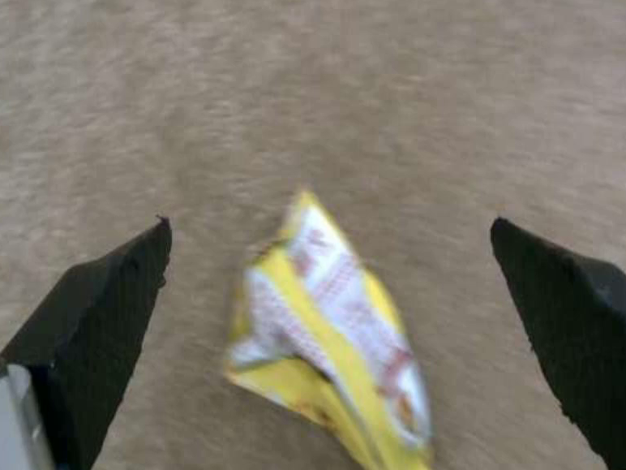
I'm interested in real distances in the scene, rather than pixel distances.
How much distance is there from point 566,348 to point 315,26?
20.2 cm

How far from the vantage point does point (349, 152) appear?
0.744 feet

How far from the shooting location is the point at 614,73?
24.0 cm

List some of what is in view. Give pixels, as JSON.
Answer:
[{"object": "yellow crumple", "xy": [329, 346]}]

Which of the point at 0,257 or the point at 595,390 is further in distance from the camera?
the point at 0,257

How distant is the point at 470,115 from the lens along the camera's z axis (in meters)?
0.233

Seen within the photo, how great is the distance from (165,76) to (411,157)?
15.1 centimetres

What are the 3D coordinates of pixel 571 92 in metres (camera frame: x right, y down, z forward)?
(0.152, -0.063, 0.237)

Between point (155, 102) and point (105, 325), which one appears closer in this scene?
point (105, 325)

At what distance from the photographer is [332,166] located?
0.736 feet

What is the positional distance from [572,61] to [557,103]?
1.01 inches

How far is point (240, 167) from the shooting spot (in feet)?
0.735

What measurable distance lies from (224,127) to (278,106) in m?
0.033

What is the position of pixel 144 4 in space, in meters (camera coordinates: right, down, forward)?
(-0.108, -0.111, 0.249)

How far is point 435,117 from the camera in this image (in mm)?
233

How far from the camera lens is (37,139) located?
227 mm

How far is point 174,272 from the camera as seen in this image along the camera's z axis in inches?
8.24
